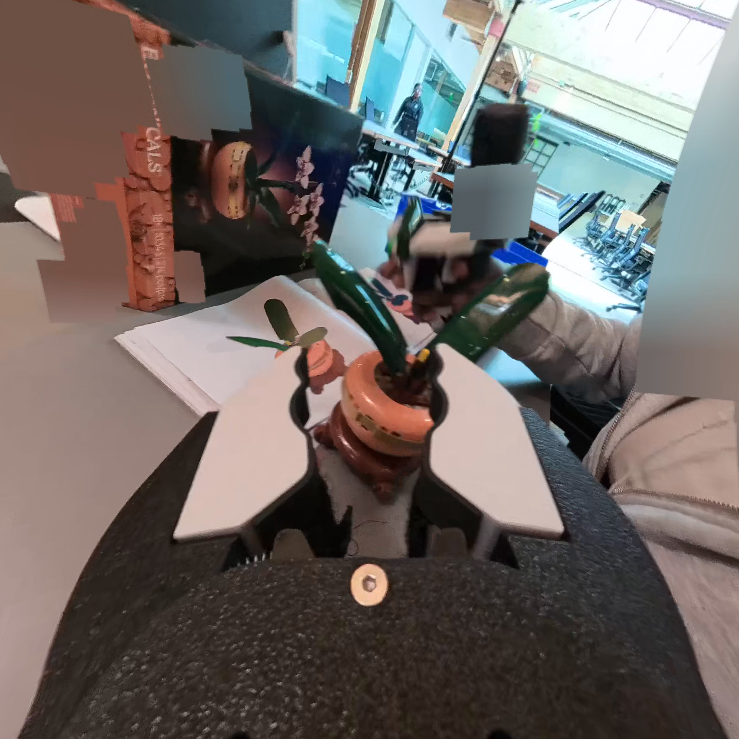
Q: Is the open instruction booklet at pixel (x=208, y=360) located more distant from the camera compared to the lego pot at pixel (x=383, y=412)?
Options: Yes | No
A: Yes
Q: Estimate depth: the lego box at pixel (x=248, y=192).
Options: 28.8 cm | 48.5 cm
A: 28.8 cm
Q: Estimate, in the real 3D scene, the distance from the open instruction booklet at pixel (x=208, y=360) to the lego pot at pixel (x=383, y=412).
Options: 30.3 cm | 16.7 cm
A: 16.7 cm
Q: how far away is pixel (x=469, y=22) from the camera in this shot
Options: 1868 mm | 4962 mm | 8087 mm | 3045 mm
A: 4962 mm
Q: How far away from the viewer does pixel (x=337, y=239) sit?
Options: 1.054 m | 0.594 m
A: 0.594 m
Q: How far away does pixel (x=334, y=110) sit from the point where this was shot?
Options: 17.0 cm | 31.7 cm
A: 31.7 cm
